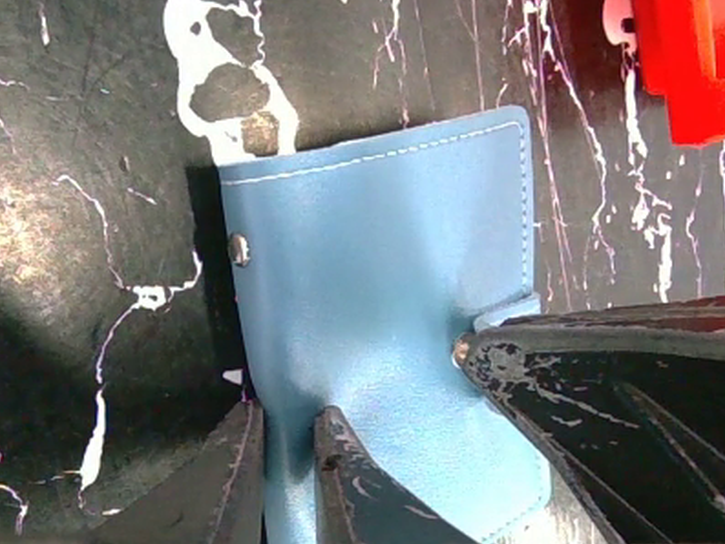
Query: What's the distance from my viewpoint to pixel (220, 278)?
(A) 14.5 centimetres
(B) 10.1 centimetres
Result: (A)
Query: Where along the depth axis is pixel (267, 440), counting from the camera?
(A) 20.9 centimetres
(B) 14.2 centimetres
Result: (B)
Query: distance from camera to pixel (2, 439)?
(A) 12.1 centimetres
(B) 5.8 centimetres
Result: (A)
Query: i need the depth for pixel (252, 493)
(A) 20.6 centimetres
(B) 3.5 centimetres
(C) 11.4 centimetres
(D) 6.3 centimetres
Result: (C)
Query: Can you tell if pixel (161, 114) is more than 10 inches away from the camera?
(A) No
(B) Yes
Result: (A)
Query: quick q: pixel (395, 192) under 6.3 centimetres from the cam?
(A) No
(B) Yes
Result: (A)
